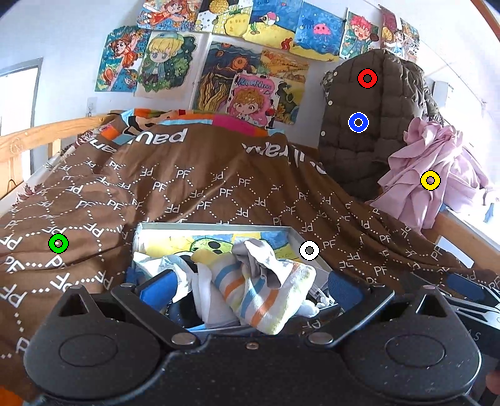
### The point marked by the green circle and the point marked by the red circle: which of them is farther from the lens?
the point marked by the red circle

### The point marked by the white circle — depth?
49.3 centimetres

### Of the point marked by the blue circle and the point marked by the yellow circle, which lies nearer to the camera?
the point marked by the yellow circle

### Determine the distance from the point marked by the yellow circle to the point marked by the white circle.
39.9 centimetres

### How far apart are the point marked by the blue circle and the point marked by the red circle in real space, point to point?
19.3 centimetres

